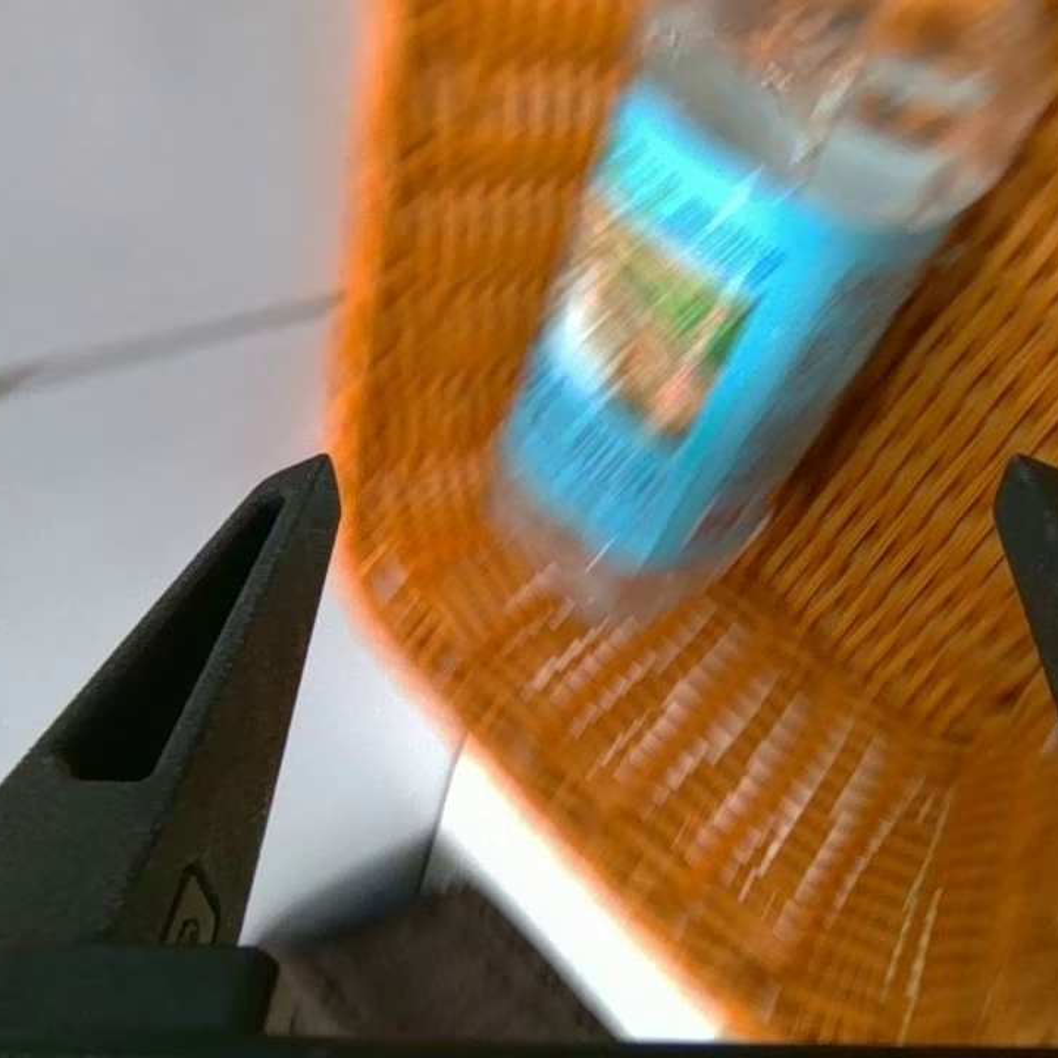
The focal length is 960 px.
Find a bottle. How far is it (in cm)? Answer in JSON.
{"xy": [825, 119], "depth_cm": 14.6}
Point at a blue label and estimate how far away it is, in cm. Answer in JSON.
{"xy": [732, 296], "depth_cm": 16.3}
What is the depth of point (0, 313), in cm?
17.1
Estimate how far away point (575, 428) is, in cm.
19.7
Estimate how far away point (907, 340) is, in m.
0.205
